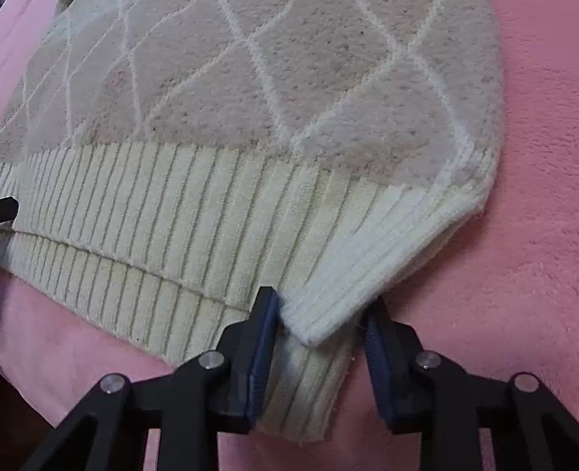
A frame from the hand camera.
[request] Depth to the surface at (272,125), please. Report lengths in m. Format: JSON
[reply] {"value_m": 0.138}
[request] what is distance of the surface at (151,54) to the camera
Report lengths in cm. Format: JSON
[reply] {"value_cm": 17.7}
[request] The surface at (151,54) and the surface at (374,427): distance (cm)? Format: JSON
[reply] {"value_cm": 23.2}
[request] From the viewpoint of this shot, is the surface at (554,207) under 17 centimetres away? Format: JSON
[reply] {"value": true}
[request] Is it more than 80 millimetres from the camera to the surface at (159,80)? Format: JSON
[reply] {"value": true}
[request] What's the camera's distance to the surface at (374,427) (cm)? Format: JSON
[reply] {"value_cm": 10.8}
